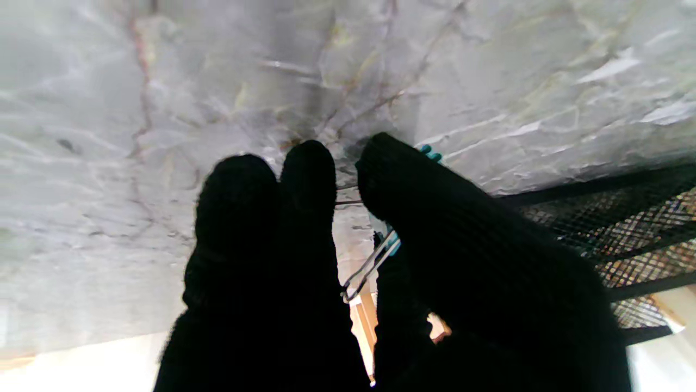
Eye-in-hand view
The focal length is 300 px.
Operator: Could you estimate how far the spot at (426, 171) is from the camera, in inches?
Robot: The distance between the lens and the spot at (426, 171) is 3.1 inches.
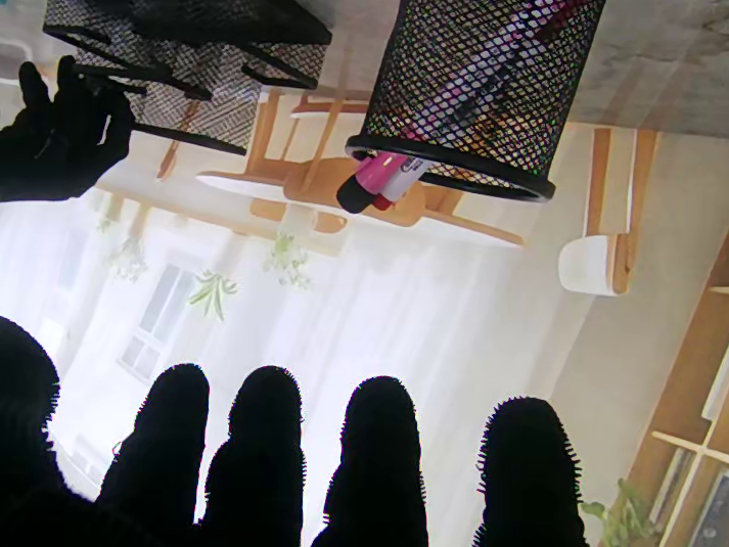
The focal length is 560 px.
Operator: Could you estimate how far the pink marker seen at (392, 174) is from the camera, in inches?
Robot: The distance between the lens and the pink marker seen at (392, 174) is 11.2 inches.
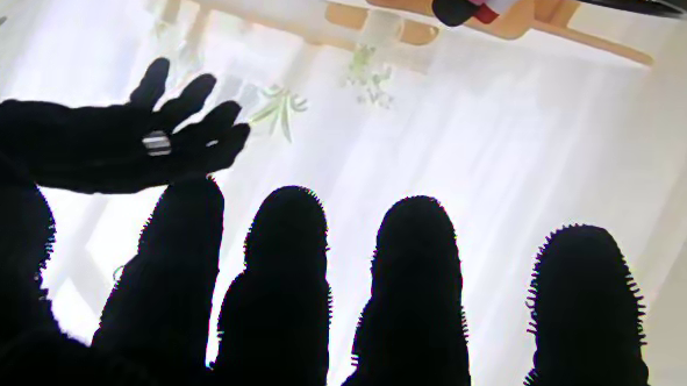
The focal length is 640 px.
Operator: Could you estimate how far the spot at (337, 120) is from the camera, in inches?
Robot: The distance between the lens and the spot at (337, 120) is 24.1 inches.
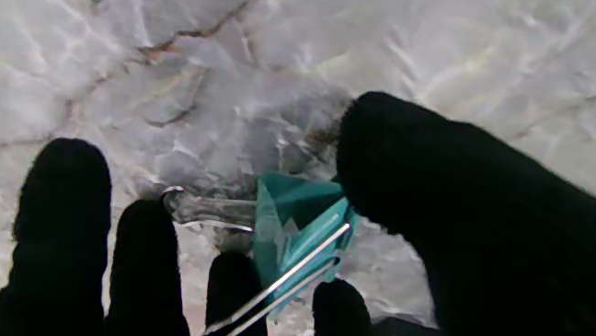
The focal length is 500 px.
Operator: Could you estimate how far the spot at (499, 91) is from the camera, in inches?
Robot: The distance between the lens and the spot at (499, 91) is 4.4 inches.
